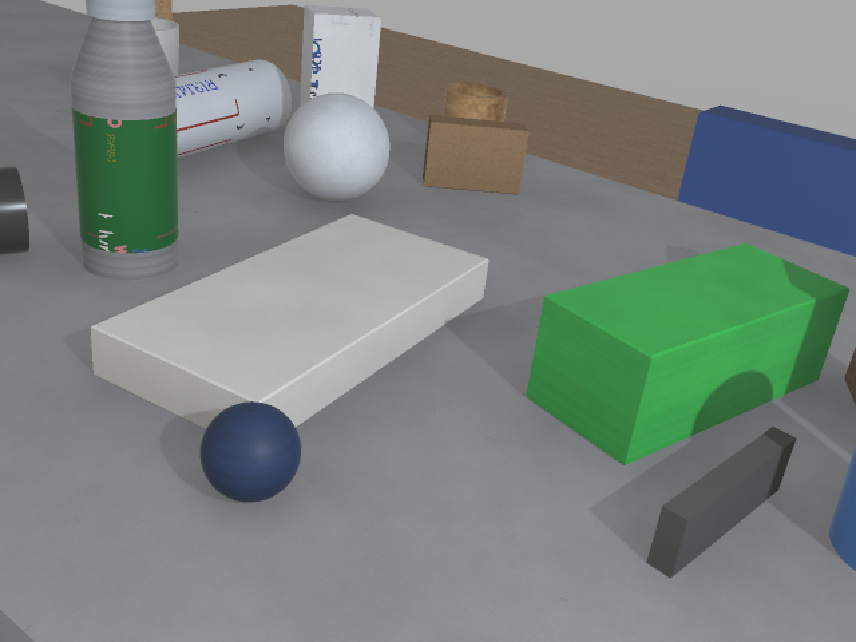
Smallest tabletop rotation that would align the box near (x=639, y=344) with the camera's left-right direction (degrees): 38 degrees
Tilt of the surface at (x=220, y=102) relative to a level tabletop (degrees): 62 degrees
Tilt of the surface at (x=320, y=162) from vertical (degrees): 1 degree
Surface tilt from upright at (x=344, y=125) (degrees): 41 degrees
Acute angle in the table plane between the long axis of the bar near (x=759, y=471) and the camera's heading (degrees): 42 degrees
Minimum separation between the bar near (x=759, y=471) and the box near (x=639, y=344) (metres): 0.03 m
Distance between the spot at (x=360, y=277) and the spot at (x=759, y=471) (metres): 0.20 m
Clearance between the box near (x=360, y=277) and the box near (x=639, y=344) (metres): 0.06 m
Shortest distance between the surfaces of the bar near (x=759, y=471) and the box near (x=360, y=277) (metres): 0.14 m
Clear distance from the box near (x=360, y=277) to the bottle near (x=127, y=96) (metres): 0.05 m
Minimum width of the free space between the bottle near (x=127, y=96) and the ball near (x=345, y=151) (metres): 0.10 m
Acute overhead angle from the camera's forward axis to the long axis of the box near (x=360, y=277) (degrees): 28 degrees
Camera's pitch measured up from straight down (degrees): 63 degrees
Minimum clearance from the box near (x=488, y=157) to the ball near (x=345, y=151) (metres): 0.04 m
